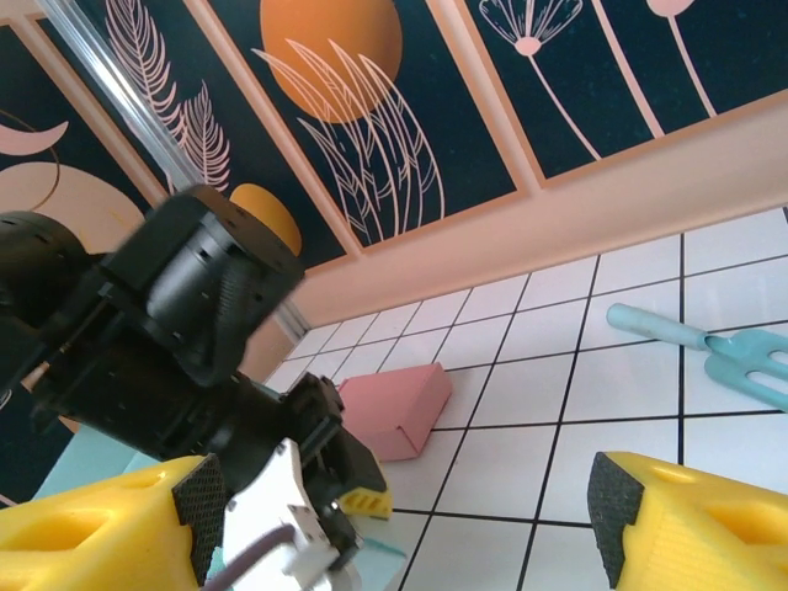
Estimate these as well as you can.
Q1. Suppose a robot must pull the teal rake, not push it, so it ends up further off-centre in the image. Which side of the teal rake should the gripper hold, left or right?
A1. right

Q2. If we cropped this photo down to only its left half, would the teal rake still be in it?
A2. no

